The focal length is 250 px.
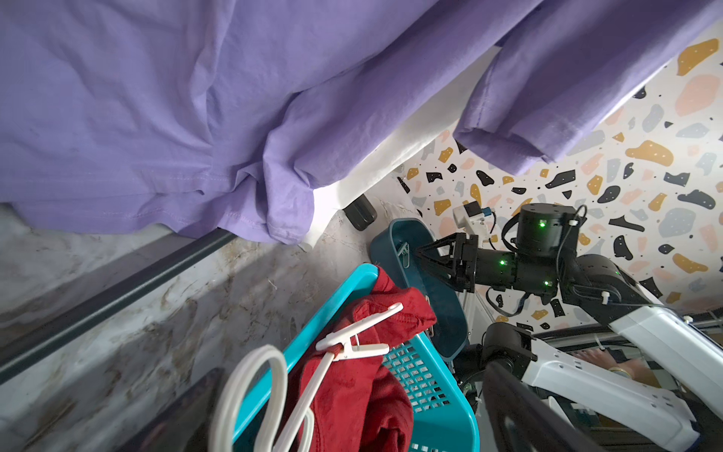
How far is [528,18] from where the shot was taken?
174mm

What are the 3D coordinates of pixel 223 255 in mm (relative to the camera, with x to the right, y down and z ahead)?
(-153, 22, 290)

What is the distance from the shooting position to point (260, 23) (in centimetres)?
18.8

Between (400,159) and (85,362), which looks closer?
(85,362)

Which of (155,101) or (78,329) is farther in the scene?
(155,101)

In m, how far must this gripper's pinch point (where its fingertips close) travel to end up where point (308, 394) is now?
0.105

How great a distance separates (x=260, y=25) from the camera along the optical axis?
189 mm

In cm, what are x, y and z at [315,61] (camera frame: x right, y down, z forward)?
(-3.7, -14.4, 22.3)

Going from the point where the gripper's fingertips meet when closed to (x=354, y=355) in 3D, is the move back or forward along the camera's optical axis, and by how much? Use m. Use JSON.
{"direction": "forward", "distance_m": 0.151}

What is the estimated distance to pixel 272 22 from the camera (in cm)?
18.8

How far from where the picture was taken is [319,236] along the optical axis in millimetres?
391

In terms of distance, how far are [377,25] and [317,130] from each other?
0.107 meters

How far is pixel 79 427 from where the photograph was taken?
17.6cm

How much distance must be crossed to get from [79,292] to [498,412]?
0.964 feet

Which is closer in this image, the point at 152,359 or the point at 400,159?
the point at 152,359

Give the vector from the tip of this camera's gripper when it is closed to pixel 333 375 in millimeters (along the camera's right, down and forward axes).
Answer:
(-23, 73, 145)

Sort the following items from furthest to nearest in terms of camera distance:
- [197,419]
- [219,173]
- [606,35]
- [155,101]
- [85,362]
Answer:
[219,173]
[155,101]
[85,362]
[606,35]
[197,419]

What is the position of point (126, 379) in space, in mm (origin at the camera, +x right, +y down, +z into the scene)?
(-184, 107, 201)

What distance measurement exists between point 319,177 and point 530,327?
80.2 cm

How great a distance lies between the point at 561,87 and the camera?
177 millimetres

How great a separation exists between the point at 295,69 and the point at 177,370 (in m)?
0.272

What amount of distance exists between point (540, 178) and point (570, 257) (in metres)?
0.352

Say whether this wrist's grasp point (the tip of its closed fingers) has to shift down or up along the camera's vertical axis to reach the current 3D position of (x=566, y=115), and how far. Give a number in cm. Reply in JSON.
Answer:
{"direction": "up", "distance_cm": 12.5}

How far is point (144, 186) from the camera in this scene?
0.259 metres

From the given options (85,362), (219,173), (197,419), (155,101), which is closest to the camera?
(197,419)

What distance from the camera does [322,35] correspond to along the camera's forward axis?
0.204 m

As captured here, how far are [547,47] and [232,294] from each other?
34.2 centimetres
